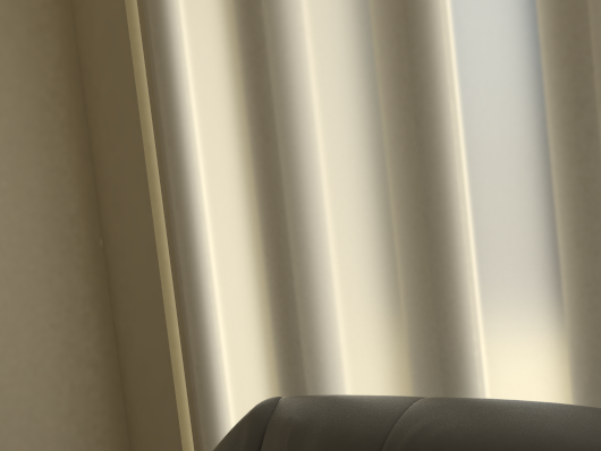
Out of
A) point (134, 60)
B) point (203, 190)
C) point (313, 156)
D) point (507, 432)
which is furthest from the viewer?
point (134, 60)

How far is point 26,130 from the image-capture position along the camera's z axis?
3.68 m

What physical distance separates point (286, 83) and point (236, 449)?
3.50ft

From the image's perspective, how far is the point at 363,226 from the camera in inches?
111

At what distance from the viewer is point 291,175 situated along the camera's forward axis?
119 inches

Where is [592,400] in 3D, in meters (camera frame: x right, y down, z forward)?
(0.69, 0.42, 2.32)

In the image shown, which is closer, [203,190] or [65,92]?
[203,190]

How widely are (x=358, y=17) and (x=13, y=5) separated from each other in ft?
4.95

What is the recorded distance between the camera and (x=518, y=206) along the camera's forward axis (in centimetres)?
242

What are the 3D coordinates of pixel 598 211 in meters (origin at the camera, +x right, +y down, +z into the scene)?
(0.68, -0.03, 2.26)

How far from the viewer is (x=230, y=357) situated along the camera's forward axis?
3335 mm

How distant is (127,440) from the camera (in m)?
3.89

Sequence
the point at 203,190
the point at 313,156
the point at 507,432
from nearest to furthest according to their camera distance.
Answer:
the point at 507,432 < the point at 313,156 < the point at 203,190

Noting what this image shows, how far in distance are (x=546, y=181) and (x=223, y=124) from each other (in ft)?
3.98

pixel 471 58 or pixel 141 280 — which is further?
pixel 141 280

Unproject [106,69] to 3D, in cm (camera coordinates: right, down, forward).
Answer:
(-69, -56, 371)

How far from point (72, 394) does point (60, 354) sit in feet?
0.52

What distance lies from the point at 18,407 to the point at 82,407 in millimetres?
248

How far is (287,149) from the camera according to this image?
3014mm

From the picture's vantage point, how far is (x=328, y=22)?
9.29 ft

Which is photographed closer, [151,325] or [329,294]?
[329,294]

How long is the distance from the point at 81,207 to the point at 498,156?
188 cm

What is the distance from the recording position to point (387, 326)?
279cm
